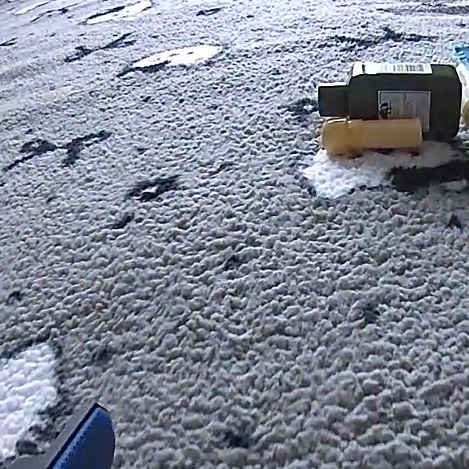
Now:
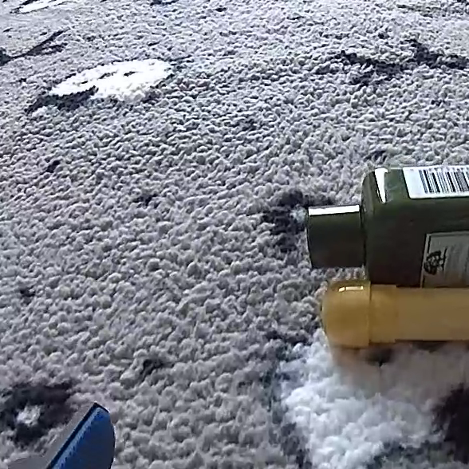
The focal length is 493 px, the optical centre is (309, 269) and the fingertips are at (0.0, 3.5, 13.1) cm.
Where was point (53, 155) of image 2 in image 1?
[146, 94]
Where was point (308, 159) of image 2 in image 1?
[313, 85]
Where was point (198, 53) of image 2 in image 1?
[237, 40]
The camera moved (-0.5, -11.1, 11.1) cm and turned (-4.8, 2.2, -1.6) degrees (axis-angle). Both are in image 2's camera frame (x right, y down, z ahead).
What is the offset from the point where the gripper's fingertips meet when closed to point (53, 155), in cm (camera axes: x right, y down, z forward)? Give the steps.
In image 1: (146, 94)
Lens distortion: too large to triangulate
Depth by eye: about 22.3 cm
Right of the camera: about -13.1 cm
Down from the camera: about -5.8 cm
Offset = (right, down, depth) - fingertips = (-13.1, -5.8, 22.3) - (0.0, 3.5, 13.1) = (-13.1, -9.3, 9.2) cm
Would closing now pinch that exact spot? no
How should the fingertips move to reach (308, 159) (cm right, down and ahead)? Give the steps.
In image 1: (313, 85)
Lens distortion: too large to triangulate
Depth by eye: about 21.1 cm
Right of the camera = (x - centre x) * depth / focal length = (308 - 309) * 21.1 / 493 = 0.0 cm
Down from the camera = (y - centre y) * depth / focal length = (159 - 269) * 21.1 / 493 = -4.7 cm
Offset = (right, down, depth) - fingertips = (0.0, -4.7, 21.1) - (0.0, 3.5, 13.1) = (0.0, -8.2, 8.0) cm
Would closing now pinch that exact spot? no
